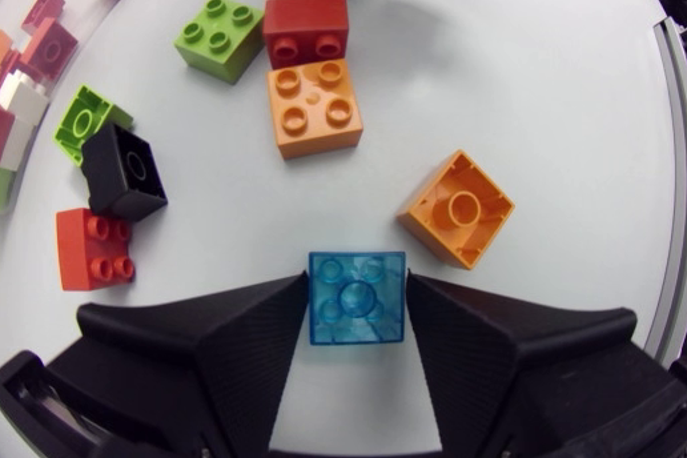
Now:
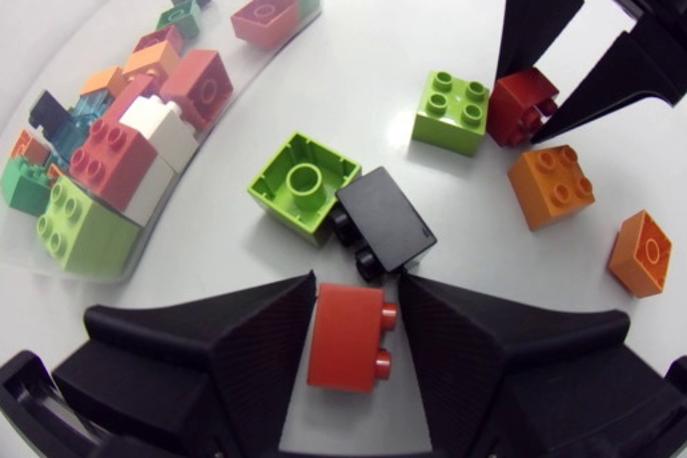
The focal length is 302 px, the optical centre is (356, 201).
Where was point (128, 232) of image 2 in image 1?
[5, 176]
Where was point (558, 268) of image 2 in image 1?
[316, 212]
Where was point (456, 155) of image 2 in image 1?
[222, 82]
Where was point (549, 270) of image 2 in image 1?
[301, 214]
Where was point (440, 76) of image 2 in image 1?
[210, 4]
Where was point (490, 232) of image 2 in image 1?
[235, 164]
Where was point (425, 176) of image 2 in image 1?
[186, 106]
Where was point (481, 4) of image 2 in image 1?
out of view
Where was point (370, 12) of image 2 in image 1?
out of view
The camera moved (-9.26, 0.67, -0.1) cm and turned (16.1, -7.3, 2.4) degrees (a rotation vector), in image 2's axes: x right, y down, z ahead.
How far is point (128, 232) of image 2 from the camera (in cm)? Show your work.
Same point in image 1: (5, 176)
Lens distortion: too large to triangulate
Depth ≈ 10.6 cm
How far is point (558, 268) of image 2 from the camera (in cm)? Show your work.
Same point in image 1: (316, 212)
Lens distortion: too large to triangulate
Depth ≈ 11.4 cm
